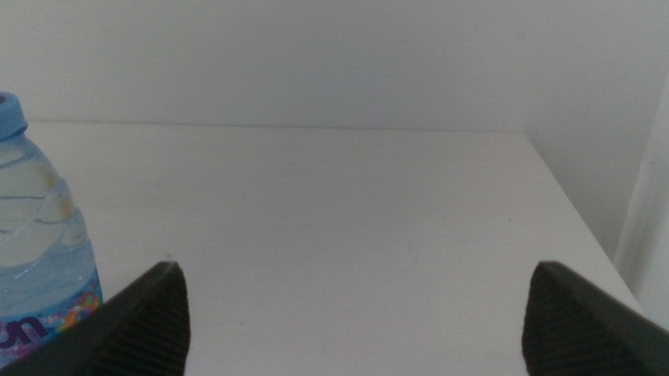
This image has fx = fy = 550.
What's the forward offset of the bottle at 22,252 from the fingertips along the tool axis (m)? Roughly 0.136 m ahead of the tips.
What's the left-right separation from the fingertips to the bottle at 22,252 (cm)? Around 15.5 cm left.
